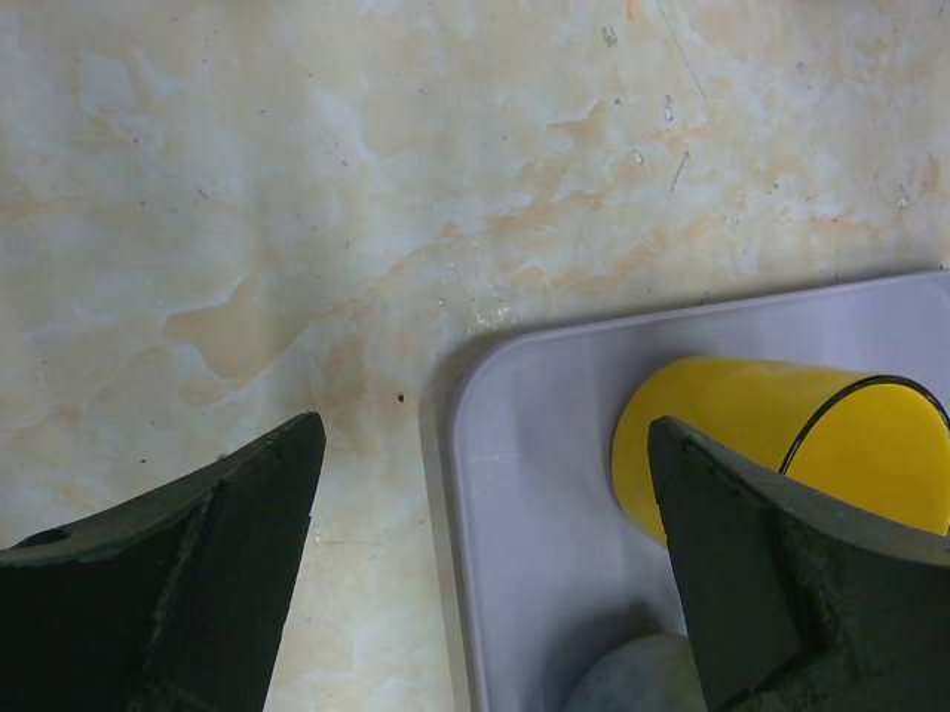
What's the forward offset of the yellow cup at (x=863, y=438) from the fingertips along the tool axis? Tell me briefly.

Approximately 3.3 cm.

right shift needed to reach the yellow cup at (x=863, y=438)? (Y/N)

Y

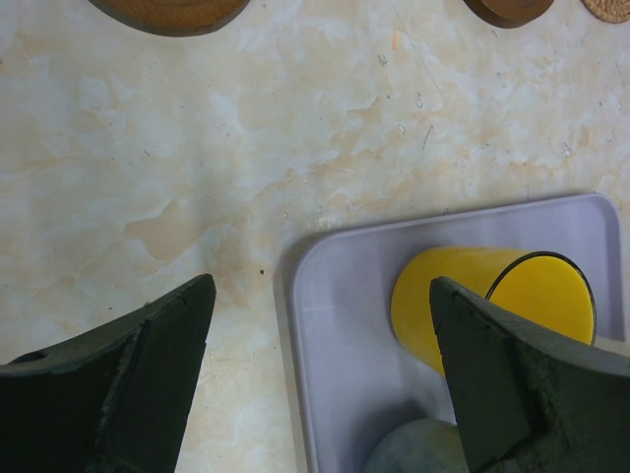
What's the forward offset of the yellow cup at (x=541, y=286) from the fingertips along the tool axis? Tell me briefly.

Approximately 4.5 cm.

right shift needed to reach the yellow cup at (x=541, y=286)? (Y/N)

Y

